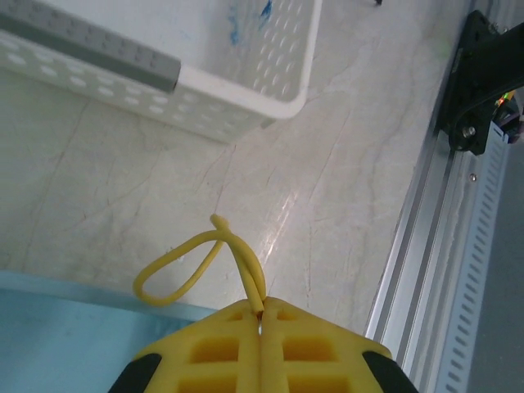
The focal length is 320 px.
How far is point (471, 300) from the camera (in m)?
0.322
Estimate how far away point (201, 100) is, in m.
0.172
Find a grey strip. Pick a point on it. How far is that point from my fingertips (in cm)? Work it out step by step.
Where the fingertips would meet: pixel (260, 319), depth ≈ 9.3 cm
Grey strip: pixel (31, 20), depth ≈ 11.9 cm
Ahead = object depth - fingertip depth = 11.9 - 9.3 = 2.6 cm
Right of the fingertips ≈ -8.5 cm
Down from the fingertips ≈ -10.1 cm
Distance = sqrt(ahead^2 + right^2 + down^2) = sqrt(2.6^2 + (-8.5)^2 + (-10.1)^2) = 13.5 cm
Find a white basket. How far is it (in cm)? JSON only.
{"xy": [244, 52], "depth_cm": 25.5}
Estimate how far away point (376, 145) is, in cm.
30.3
